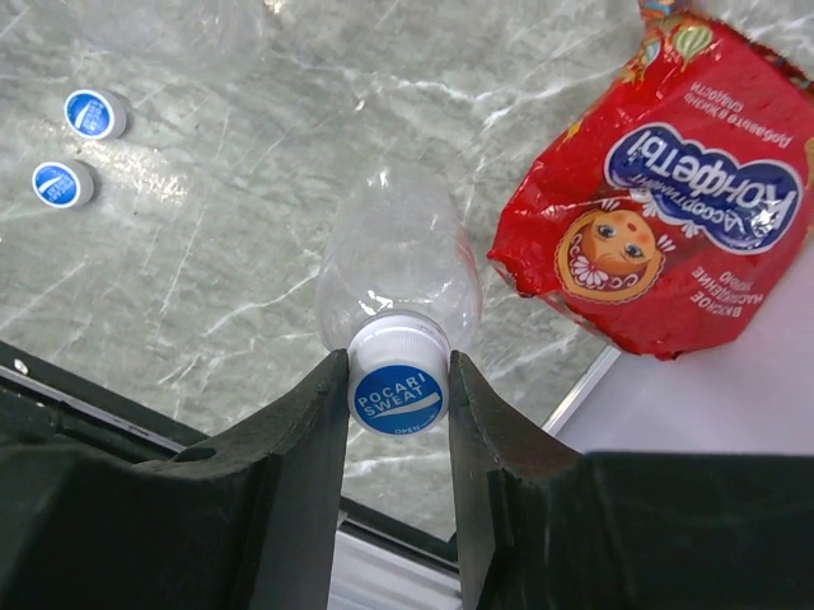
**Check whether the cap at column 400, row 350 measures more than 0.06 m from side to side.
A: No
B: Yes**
A

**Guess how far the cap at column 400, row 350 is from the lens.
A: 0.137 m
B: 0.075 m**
A

